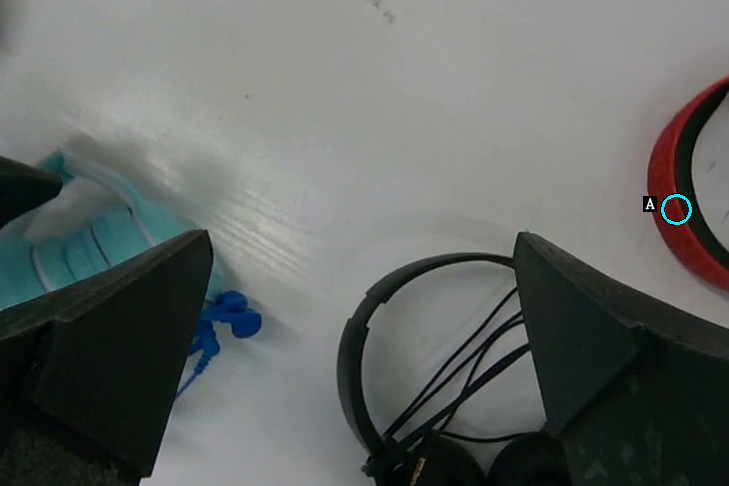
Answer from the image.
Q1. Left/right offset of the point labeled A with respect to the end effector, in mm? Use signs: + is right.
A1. 193

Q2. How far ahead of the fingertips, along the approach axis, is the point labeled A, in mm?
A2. 122

